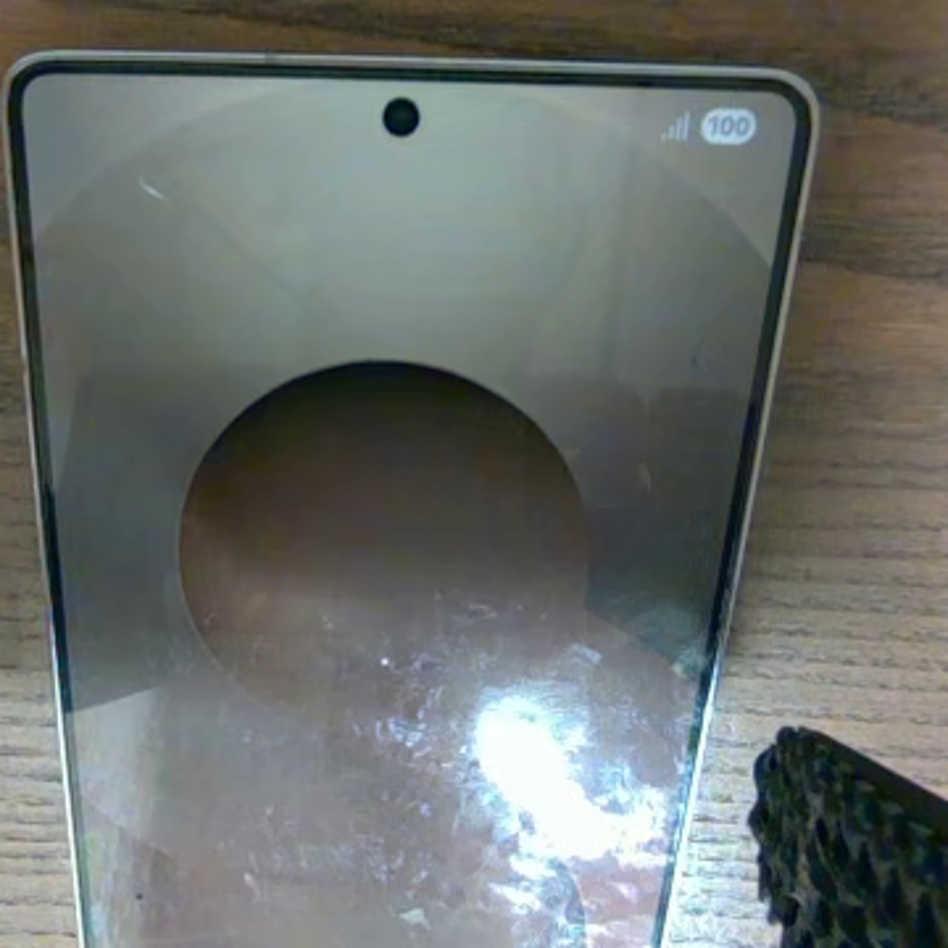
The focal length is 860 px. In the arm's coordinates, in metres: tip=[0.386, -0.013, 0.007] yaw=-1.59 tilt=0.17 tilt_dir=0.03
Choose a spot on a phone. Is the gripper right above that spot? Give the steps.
Phone: at (391, 396)
Where the gripper would land: (350, 734)
Gap right in the picture ≈ 0.004 m
Gap up in the picture ≈ 0.042 m
Picture right, in the arm's axes = (cos(yaw), sin(yaw)) = (cos(-1.59), sin(-1.59)) = (-0.019, -1.000)
Picture up, in the arm's axes = (-sin(yaw), cos(yaw)) = (1.000, -0.019)
Move = gap right × picture right + gap up × picture up = 0.004 × (-0.019, -1.000) + 0.042 × (1.000, -0.019) = (0.042, -0.005) m
Goal = tip + move = (0.386, -0.013) + (0.042, -0.005) = (0.428, -0.018) m
Distance to move = √(0.042² + (-0.005)²) = 0.042 m
Lined up (within 0.02 m)? 0.042 ≥ 0.02, so no
